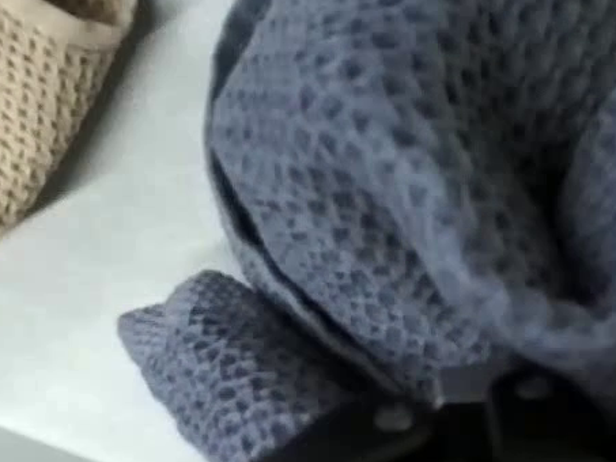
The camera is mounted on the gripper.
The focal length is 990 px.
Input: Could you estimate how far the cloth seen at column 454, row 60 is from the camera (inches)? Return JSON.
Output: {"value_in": 5.0}
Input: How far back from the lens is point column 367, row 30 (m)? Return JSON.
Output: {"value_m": 0.129}
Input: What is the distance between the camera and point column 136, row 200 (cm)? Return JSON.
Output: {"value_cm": 29.5}
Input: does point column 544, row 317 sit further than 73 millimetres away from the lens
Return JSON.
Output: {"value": true}
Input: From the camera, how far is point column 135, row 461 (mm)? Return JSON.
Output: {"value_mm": 349}
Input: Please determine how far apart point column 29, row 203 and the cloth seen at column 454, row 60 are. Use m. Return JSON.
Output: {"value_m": 0.170}
